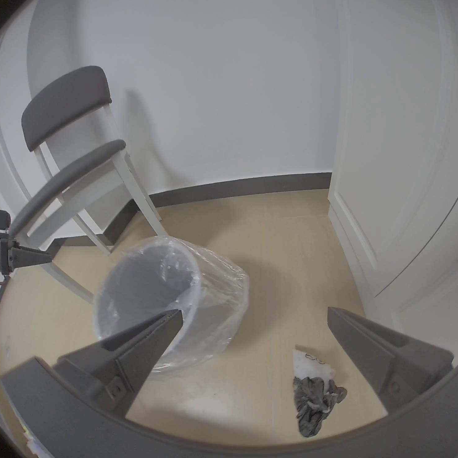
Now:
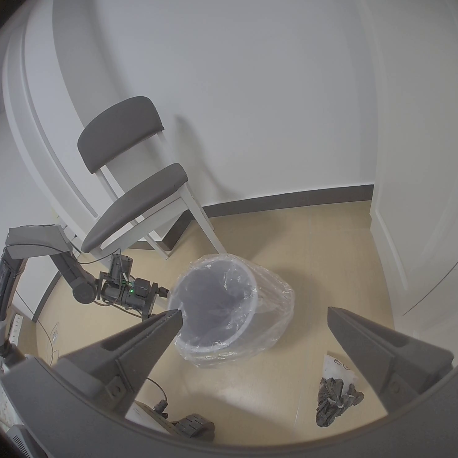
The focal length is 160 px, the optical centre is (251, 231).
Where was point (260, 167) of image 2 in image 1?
[212, 150]
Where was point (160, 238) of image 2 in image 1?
[101, 230]
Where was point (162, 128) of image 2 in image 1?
[109, 100]
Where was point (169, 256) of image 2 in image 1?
[111, 251]
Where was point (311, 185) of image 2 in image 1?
[266, 171]
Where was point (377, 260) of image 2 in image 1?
[337, 244]
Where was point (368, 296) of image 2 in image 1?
[332, 281]
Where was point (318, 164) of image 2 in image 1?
[274, 149]
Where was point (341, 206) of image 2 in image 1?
[297, 194]
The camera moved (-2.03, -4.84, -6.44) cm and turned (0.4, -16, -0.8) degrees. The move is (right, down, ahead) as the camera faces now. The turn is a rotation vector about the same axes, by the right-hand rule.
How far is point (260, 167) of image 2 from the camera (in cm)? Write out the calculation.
In image 1: (212, 150)
Lens distortion: too large to triangulate
Depth ≈ 74.0 cm
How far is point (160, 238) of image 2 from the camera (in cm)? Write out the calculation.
In image 1: (101, 230)
Lens distortion: too large to triangulate
Depth ≈ 86.4 cm
